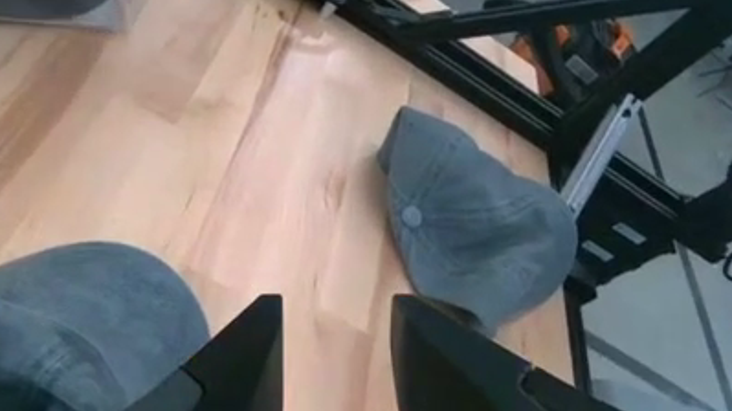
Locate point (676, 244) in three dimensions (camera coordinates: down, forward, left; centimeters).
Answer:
(4.9, 76.8, -37.0)

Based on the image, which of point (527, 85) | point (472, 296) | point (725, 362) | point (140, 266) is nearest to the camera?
point (140, 266)

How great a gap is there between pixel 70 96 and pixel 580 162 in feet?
1.797

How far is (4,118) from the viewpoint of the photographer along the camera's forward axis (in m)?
0.341

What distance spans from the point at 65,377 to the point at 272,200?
232 millimetres

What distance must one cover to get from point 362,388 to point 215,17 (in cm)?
34.3

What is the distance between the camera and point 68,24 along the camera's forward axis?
1.338ft

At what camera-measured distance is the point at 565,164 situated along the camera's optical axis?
2.417 ft

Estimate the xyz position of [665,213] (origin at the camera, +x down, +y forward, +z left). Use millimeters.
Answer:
(11, 767, -356)

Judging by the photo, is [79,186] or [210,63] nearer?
[79,186]

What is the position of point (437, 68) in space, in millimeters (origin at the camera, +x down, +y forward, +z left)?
(-152, 685, -77)

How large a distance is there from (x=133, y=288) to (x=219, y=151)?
6.55 inches

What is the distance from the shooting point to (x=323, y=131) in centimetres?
52.0

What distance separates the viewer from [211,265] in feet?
1.227

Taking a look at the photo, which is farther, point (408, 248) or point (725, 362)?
point (725, 362)

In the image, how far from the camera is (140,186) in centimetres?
37.4

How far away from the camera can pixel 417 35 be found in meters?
0.665

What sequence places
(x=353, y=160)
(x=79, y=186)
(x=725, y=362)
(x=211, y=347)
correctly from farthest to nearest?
(x=725, y=362), (x=353, y=160), (x=79, y=186), (x=211, y=347)

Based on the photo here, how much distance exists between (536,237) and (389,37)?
30.0 centimetres

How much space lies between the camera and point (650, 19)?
65.0cm

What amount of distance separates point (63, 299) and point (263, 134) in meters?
0.244

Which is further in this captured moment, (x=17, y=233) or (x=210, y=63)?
(x=210, y=63)

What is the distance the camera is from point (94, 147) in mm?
369
